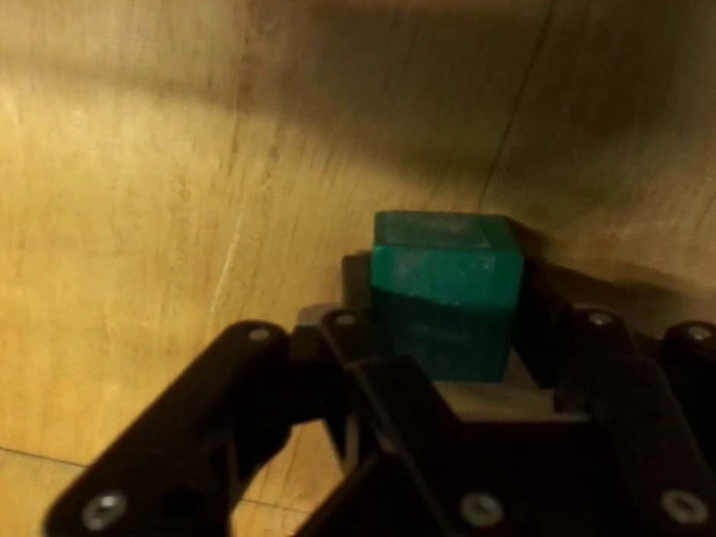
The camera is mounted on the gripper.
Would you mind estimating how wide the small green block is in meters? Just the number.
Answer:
0.037
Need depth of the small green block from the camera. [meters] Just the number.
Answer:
0.141
